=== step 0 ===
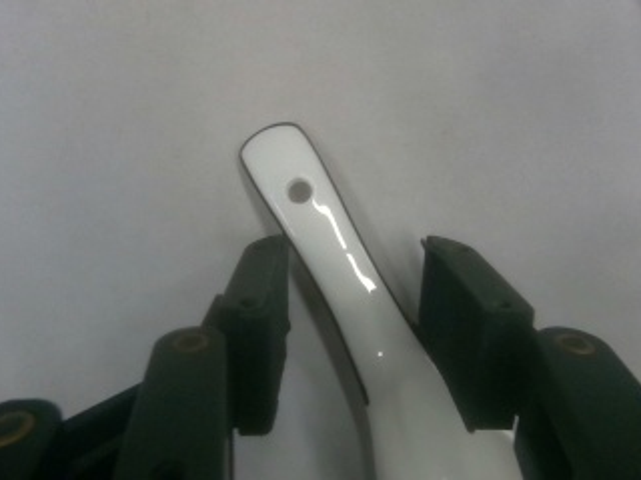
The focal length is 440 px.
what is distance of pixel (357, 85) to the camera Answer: Roughly 11.6 cm
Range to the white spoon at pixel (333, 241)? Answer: Roughly 10.2 cm
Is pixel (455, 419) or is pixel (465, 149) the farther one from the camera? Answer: Pixel (465, 149)
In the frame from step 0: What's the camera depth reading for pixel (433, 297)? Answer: Roughly 8.6 cm
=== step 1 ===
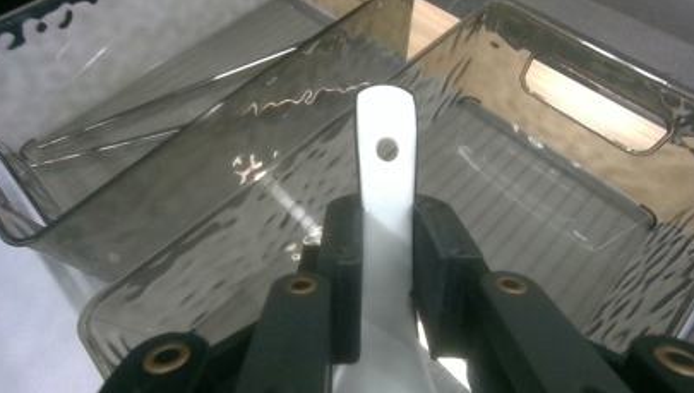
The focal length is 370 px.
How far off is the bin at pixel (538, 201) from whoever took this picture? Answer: Roughly 23.3 cm
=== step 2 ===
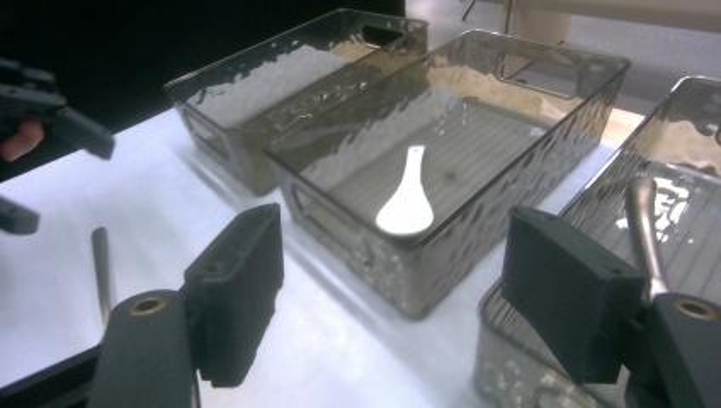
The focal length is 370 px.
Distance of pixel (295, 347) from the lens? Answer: Roughly 24.0 cm
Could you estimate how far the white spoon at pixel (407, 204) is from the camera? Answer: Roughly 29.3 cm
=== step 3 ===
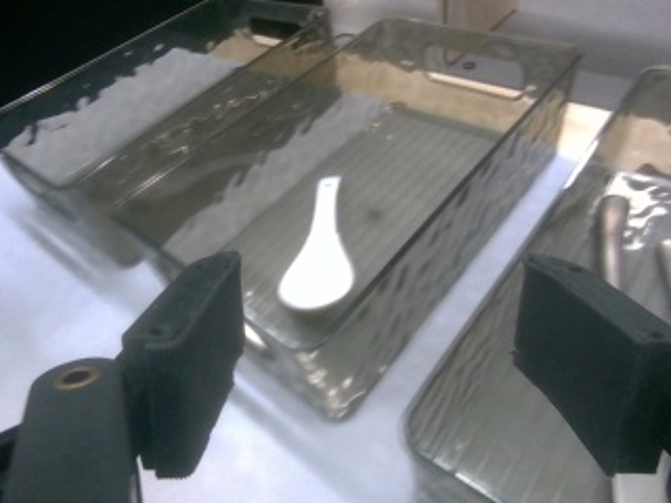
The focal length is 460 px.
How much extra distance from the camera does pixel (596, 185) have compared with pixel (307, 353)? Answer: Roughly 9.5 cm
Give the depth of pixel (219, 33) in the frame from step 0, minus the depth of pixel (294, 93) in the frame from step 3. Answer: -20.1 cm
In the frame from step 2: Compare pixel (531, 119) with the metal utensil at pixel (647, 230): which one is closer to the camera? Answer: The metal utensil at pixel (647, 230)
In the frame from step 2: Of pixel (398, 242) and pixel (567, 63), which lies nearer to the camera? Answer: Pixel (398, 242)
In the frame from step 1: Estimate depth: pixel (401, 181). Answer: Roughly 8.9 cm
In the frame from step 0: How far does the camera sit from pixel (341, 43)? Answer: Roughly 11.7 cm
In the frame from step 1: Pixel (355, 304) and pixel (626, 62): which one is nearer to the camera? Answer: Pixel (355, 304)
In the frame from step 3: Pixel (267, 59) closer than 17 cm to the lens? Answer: No
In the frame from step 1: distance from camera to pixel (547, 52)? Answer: Roughly 21.3 cm
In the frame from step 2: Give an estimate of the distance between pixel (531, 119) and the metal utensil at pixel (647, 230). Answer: Roughly 15.9 cm
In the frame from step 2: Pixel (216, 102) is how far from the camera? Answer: Roughly 43.3 cm
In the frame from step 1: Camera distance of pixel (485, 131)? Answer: Roughly 26.0 cm
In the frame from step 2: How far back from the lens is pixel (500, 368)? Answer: Roughly 16.8 cm
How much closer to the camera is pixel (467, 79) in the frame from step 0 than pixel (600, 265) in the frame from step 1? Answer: 9.3 cm
